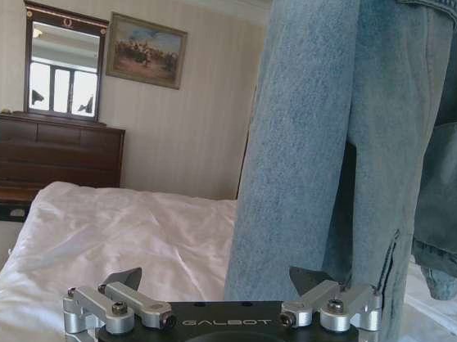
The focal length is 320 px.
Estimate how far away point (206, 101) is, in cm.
372.2
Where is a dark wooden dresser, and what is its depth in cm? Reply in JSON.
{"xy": [51, 155], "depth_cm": 293.0}
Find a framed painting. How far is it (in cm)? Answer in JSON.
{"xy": [148, 51], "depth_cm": 335.2}
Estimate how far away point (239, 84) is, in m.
3.80
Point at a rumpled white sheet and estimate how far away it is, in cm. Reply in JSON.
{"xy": [117, 237], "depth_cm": 105.9}
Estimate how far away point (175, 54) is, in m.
3.44
